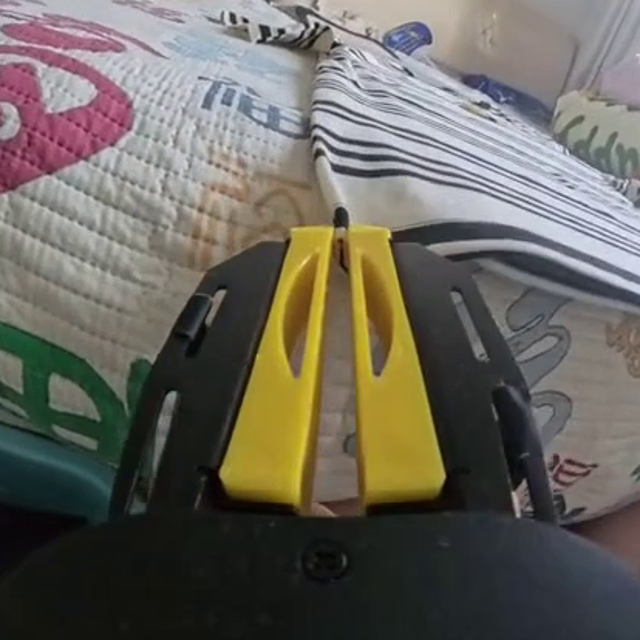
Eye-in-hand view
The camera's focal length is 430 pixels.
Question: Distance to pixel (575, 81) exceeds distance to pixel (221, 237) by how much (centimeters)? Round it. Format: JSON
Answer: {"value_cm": 234}

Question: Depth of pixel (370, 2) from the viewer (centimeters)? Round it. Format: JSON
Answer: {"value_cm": 250}

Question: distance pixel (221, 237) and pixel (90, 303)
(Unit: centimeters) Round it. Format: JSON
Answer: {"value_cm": 11}

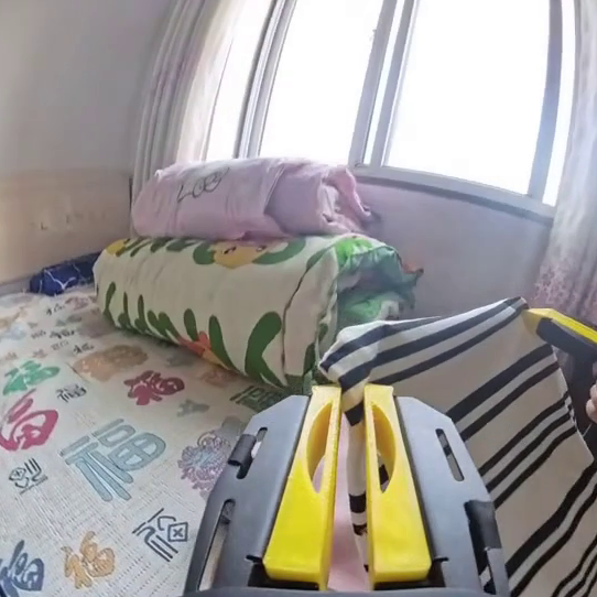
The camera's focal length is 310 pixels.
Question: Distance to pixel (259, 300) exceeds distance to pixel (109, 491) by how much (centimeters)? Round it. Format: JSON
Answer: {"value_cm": 32}

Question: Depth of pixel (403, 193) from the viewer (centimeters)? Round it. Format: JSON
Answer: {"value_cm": 131}

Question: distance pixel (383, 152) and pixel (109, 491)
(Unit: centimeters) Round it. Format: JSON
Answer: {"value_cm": 185}

